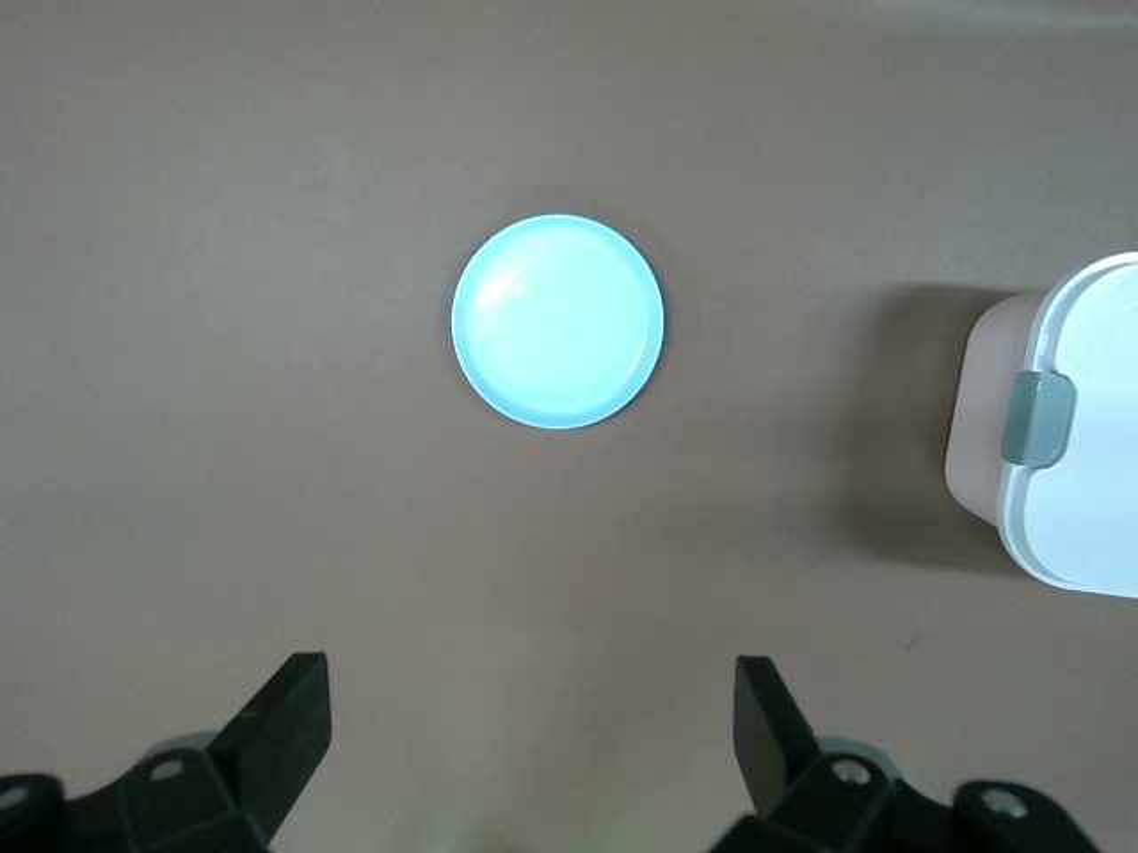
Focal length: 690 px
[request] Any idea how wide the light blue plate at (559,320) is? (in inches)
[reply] 7 in
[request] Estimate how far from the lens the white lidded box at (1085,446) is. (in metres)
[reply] 0.47 m
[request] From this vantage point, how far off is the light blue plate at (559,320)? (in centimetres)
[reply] 62 cm
